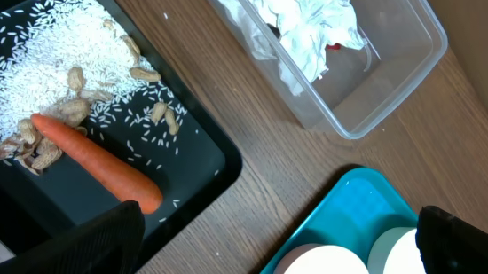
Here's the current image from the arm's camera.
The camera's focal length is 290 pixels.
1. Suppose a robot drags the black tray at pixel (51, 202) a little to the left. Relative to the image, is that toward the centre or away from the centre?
away from the centre
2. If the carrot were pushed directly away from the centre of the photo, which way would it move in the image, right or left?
left
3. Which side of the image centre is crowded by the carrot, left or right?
left
